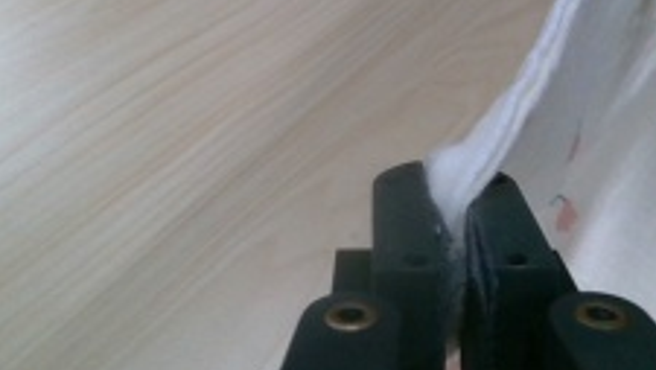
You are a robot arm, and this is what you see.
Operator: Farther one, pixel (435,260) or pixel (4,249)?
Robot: Pixel (4,249), by depth.
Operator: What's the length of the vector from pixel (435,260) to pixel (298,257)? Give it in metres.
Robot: They're about 0.179 m apart.
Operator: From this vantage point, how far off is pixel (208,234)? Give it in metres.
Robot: 0.258 m or so.
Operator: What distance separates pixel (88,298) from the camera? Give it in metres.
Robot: Depth: 0.237 m.
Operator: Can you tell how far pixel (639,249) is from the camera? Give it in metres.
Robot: About 0.269 m from the camera.
